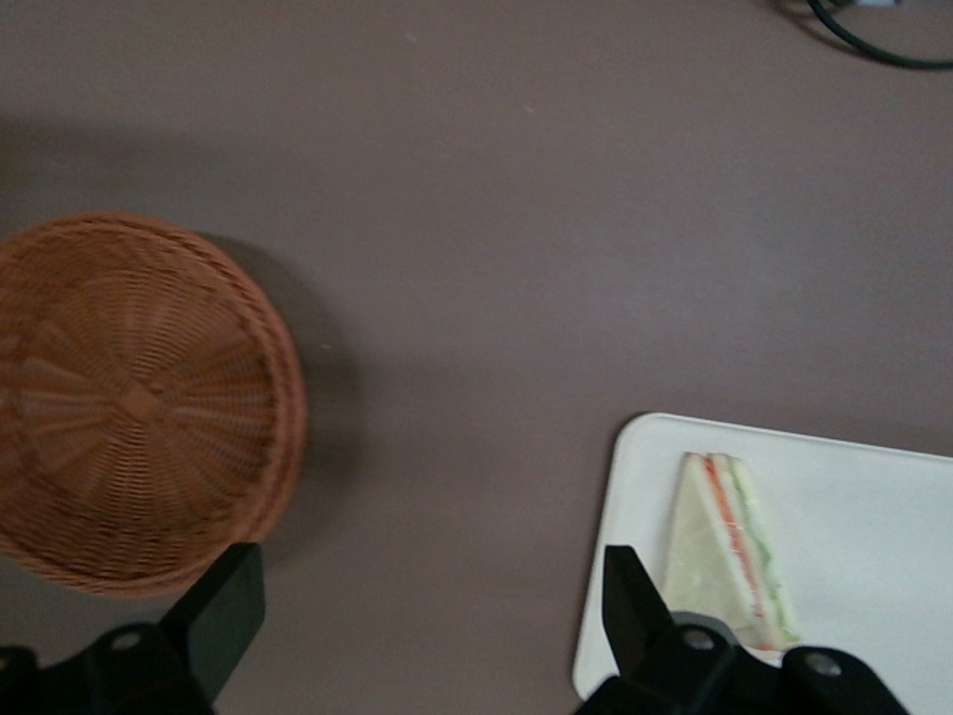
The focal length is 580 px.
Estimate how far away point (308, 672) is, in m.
0.500
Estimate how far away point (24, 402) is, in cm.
47.2
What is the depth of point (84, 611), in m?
0.497
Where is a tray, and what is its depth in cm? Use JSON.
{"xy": [877, 522], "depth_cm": 47.4}
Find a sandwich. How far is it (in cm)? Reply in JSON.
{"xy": [730, 553], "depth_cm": 47.6}
